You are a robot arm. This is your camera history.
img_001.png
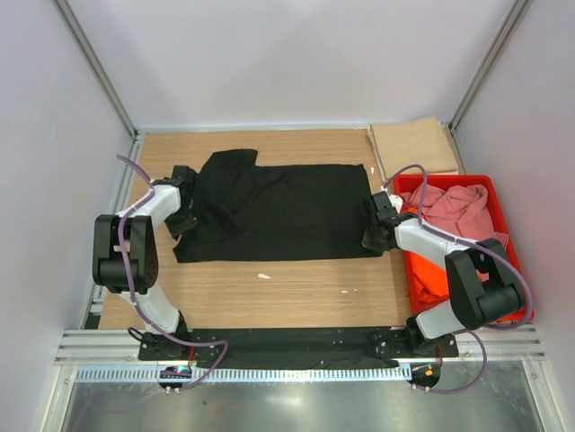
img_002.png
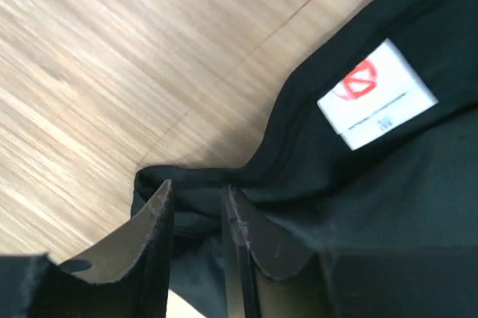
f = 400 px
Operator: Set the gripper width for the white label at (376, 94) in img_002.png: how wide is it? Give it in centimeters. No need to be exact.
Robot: 3 centimetres
